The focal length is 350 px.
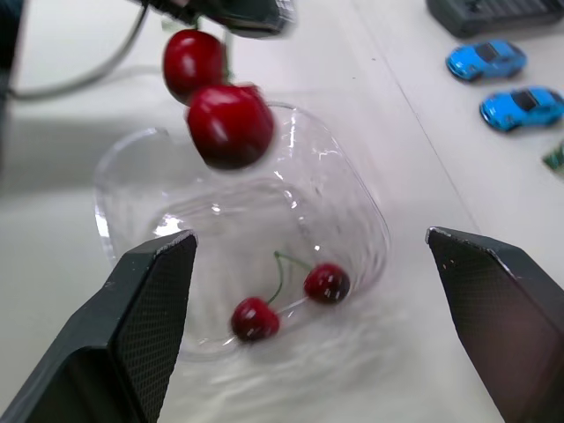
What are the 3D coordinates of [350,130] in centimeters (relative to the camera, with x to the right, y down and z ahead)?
(7.0, -8.4, 34.1)

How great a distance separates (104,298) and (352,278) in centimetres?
22.4

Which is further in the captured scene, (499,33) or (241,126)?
(499,33)

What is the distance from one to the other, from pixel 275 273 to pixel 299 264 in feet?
0.07

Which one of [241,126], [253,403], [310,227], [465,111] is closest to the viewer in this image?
[241,126]

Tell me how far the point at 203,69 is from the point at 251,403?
0.655 ft

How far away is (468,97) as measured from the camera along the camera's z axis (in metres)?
0.38

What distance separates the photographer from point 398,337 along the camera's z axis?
248mm

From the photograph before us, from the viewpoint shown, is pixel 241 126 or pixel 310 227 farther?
pixel 310 227

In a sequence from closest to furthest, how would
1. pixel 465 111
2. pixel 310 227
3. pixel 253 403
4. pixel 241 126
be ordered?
pixel 241 126 → pixel 253 403 → pixel 310 227 → pixel 465 111

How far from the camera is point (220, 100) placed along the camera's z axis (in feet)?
0.36

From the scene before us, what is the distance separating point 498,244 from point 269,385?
193 mm

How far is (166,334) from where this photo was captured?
0.244 ft

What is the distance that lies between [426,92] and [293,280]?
10.63 inches

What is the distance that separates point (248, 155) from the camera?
11.5cm

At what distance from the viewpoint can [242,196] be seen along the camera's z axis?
0.29m

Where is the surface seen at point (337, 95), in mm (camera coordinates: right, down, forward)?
(60, -127, 364)

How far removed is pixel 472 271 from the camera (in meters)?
0.08

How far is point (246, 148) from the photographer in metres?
0.11

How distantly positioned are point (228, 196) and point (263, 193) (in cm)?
3.0

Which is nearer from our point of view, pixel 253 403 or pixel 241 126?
pixel 241 126

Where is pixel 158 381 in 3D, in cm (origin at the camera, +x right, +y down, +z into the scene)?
(-2.4, 3.3, 6.9)

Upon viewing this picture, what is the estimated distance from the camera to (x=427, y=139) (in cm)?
34.7
